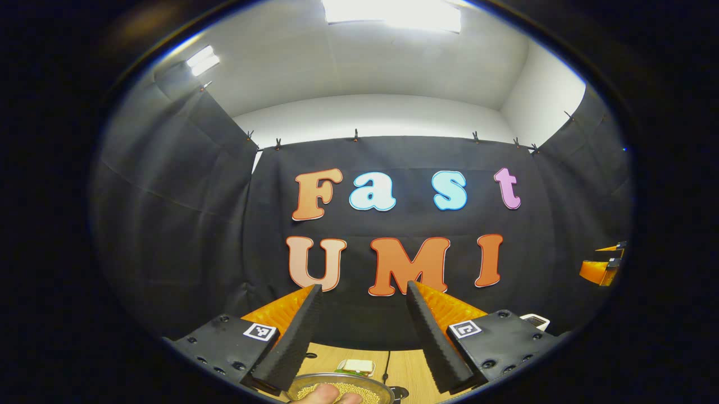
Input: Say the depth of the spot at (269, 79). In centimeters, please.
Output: Roughly 168.3 centimeters from the viewpoint.
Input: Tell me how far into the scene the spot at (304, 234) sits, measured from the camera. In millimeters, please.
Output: The depth is 797 millimeters.
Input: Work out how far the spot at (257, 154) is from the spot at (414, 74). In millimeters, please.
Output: Straight line: 2112 millimeters.
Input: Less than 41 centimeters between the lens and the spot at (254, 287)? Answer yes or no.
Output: no
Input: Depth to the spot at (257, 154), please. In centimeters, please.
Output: Roughly 112.4 centimeters from the viewpoint.
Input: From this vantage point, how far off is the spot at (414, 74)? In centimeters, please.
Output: The spot at (414, 74) sits about 161.1 centimeters away.
